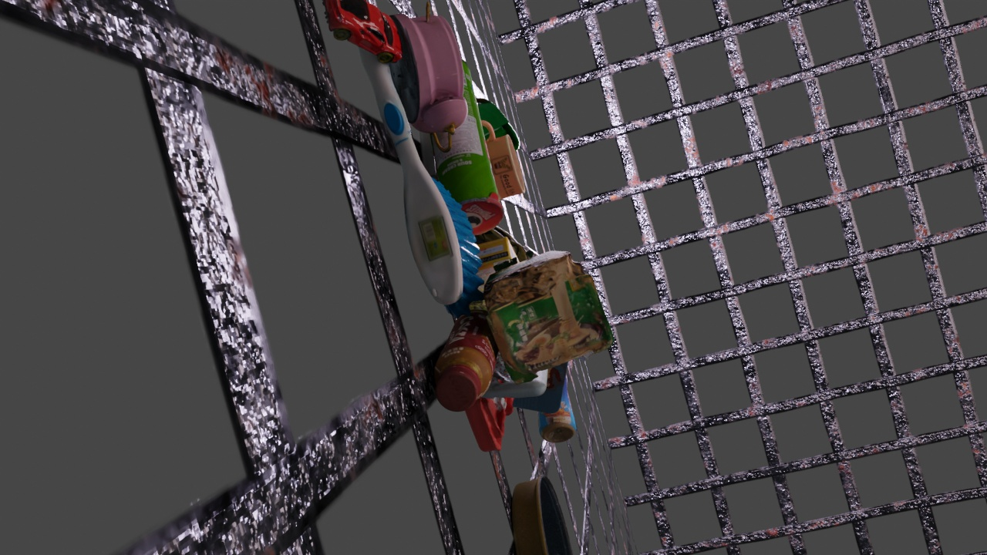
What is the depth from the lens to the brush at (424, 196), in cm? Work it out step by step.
Edges: (369, 52), (458, 316)
Real size across the line of sight ≈ 29.7 cm
Apparent size = √((458 − 369)² + (316 − 52)²) = 279 px
Focal length ≈ 710 px
Distance from the camera = focal length × real size ÷ apparent size = 710 × 29.7 ÷ 279 = 75.6 cm
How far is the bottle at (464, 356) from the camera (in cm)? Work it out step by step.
Edges: (484, 319), (443, 407)
Real size across the line of sight ≈ 10.0 cm
Apparent size = √((484 − 443)² + (407 − 319)²) = 97 px
Distance from the camera = focal length × real size ÷ apparent size = 710 × 10.0 ÷ 97 = 73.2 cm
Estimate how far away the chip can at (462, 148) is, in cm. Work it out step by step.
Edges: (463, 62), (501, 220)
Real size across the line of sight ≈ 20.2 cm
Apparent size = √((501 − 463)² + (220 − 62)²) = 163 px
Distance from the camera = focal length × real size ÷ apparent size = 710 × 20.2 ÷ 163 = 88.0 cm
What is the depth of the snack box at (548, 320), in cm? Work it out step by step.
Edges: (491, 331), (597, 292)
Real size across the line of sight ≈ 12.4 cm
Apparent size = √((597 − 491)² + (331 − 292)²) = 113 px
Distance from the camera = focal length × real size ÷ apparent size = 710 × 12.4 ÷ 113 = 77.9 cm
